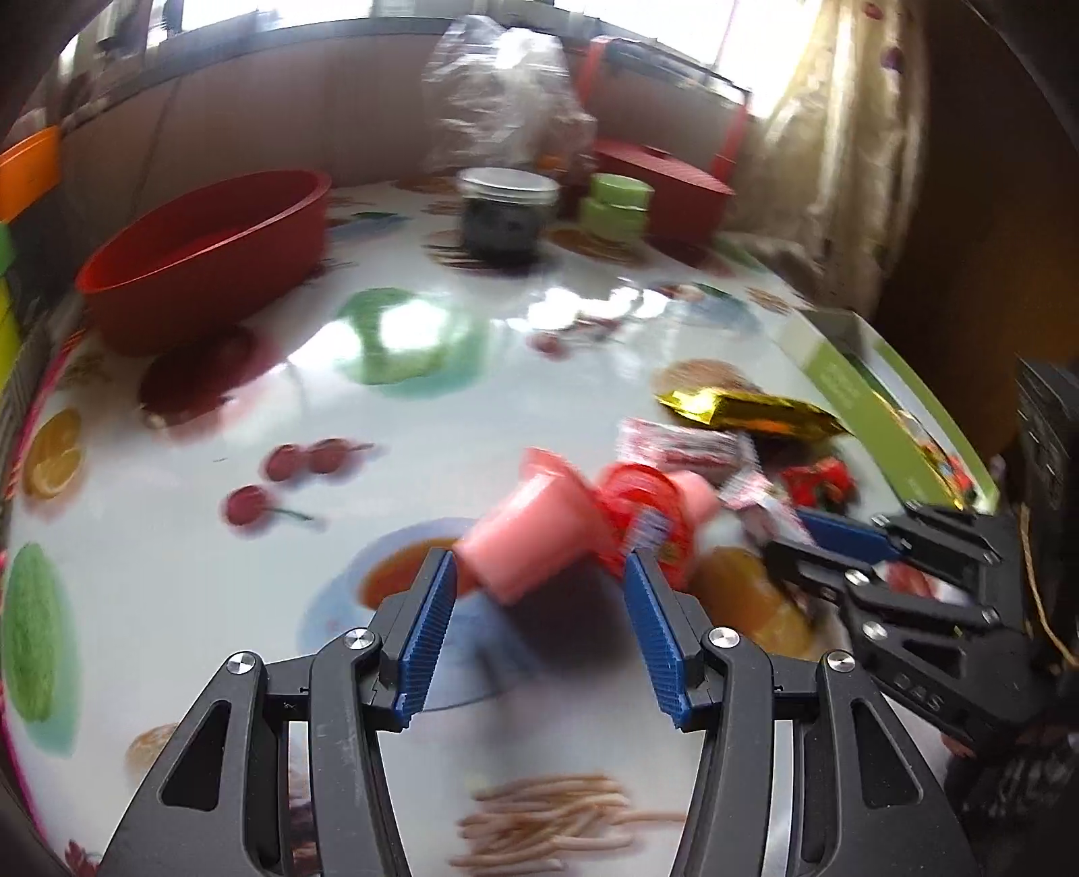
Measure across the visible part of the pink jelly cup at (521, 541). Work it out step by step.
True size ≈ 4.2 cm
Endpoints: (479, 580), (586, 482)
Size in the image = √((586 − 479)² + (580 − 482)²) = 145 px
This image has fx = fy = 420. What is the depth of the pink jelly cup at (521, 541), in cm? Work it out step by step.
Distance from the camera = focal length × true size ÷ size in the image = 420 × 4.2 ÷ 145 = 12.2 cm
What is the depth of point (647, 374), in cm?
22.9
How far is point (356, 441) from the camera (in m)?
0.165
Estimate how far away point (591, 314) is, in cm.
25.8
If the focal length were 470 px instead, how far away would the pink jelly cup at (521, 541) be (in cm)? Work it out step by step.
Distance from the camera = focal length × true size ÷ size in the image = 470 × 4.2 ÷ 145 = 13.6 cm
